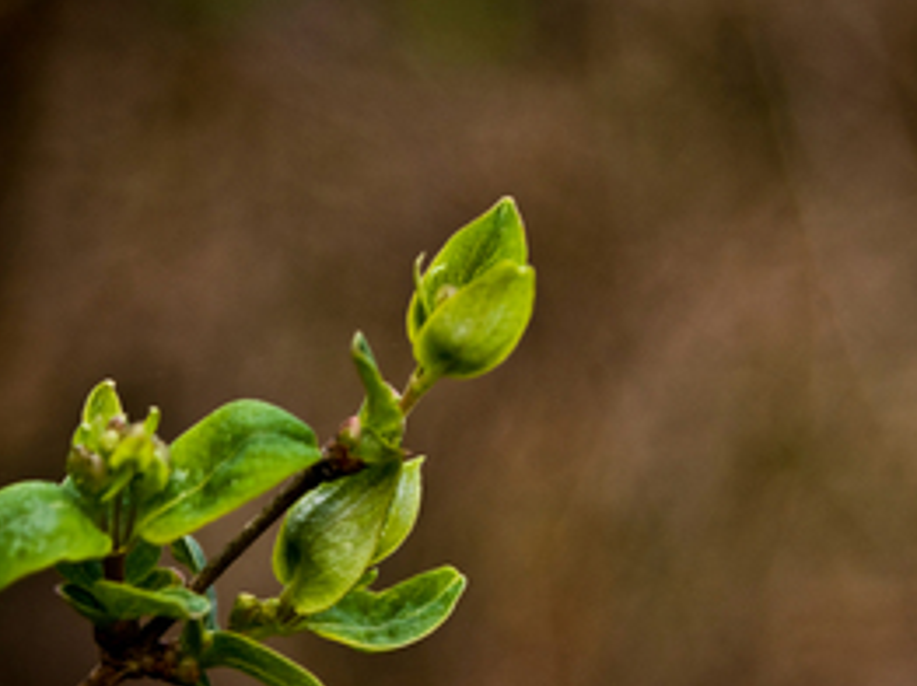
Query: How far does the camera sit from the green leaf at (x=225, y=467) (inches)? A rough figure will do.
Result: The depth is 4 in.
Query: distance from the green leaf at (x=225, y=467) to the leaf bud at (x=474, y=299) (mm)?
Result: roughly 29 mm
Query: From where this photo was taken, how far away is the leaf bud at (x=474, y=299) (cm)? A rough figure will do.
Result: Looks like 11 cm.
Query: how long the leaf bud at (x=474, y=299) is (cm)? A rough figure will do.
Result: close to 2 cm
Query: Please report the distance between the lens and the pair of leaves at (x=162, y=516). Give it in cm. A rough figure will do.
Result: 11 cm or so.
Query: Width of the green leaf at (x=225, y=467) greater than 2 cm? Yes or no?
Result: no
